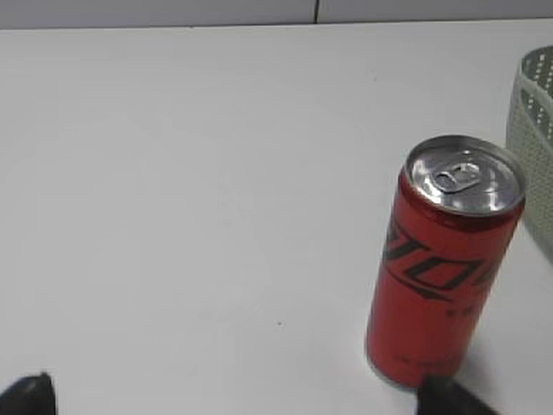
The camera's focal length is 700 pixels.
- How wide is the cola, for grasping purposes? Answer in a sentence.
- For the cola, the width is 5.5 centimeters.
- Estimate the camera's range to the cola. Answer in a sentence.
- The z-distance from the camera to the cola is 33.1 centimeters.
